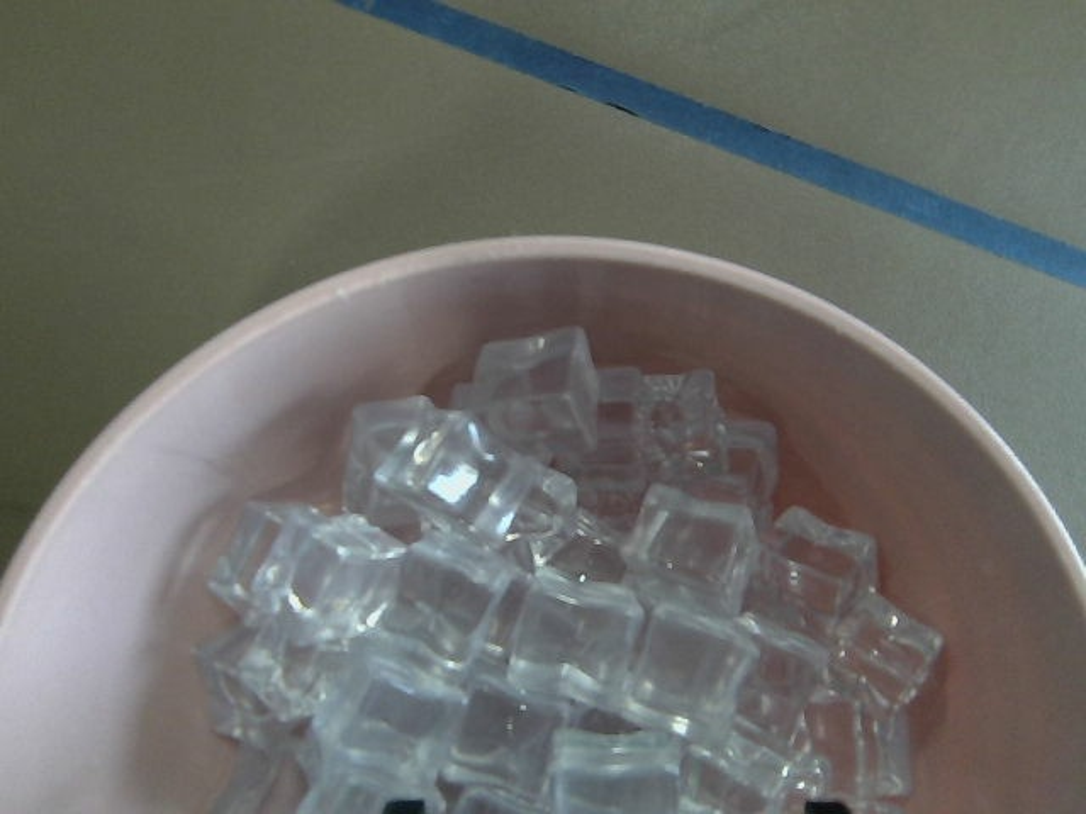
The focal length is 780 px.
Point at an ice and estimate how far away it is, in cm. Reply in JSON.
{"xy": [601, 772], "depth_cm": 15.6}
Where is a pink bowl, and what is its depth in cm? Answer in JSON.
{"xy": [107, 609], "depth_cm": 15.2}
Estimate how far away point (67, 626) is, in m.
0.14
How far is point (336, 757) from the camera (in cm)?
16.5
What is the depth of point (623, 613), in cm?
16.7
